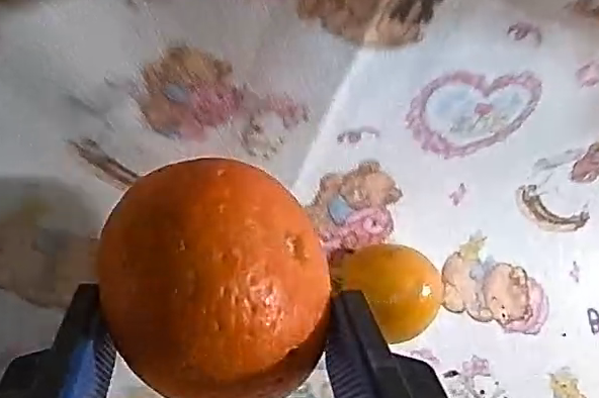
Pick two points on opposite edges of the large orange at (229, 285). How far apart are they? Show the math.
Physical size ≈ 4.1 cm
Edges: (99, 285), (330, 285)
Size in the image = 330 - 99 = 231 px
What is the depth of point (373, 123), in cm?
14.8
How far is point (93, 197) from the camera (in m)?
0.152
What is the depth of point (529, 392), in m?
0.166
